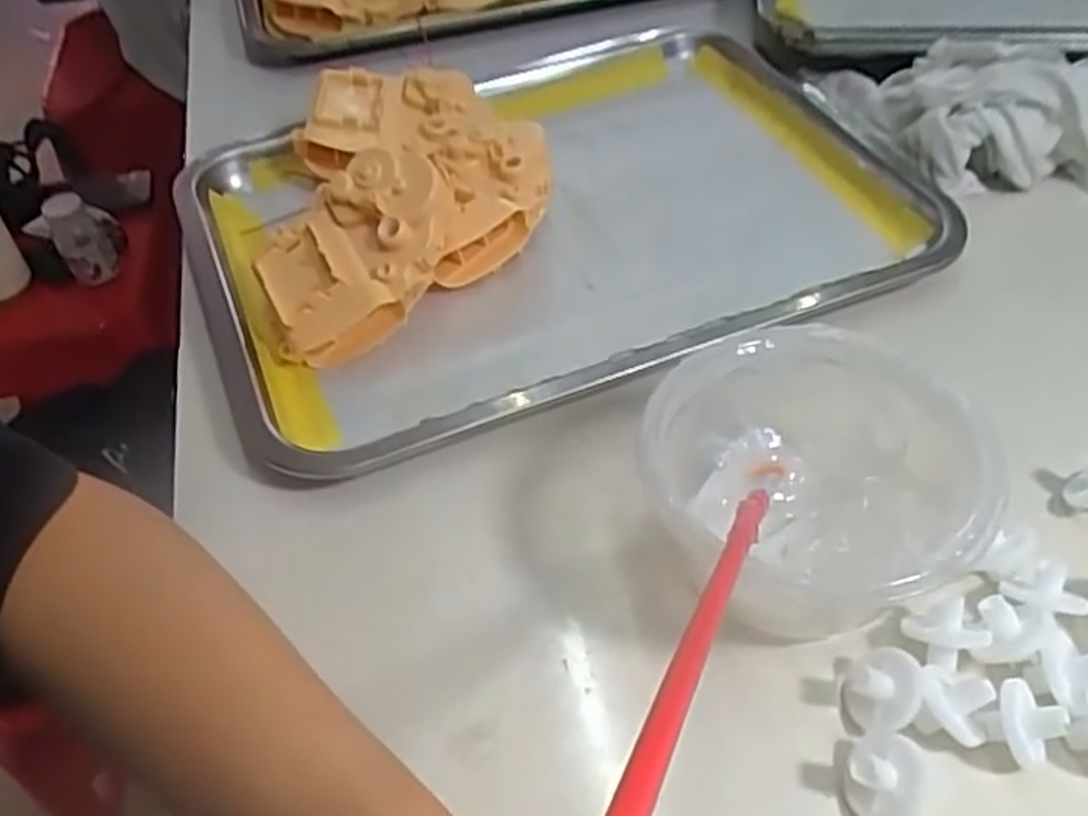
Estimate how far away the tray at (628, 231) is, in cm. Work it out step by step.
Endpoints: (237, 433), (948, 194)
Real size ≈ 38.5 cm
Size in the image = sqrt((948 - 237)^2 + (433 - 194)^2) = 750 px
Focal length ≈ 880 px
Depth = focal length * real size / size in the image = 880 * 38.5 / 750 = 45.2 cm
